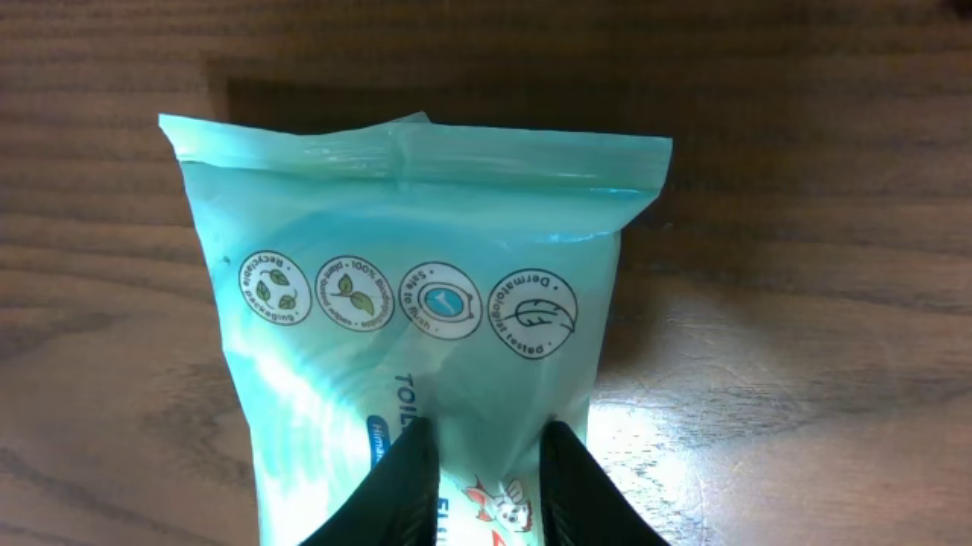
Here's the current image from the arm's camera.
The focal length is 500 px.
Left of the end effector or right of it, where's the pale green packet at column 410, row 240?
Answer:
left
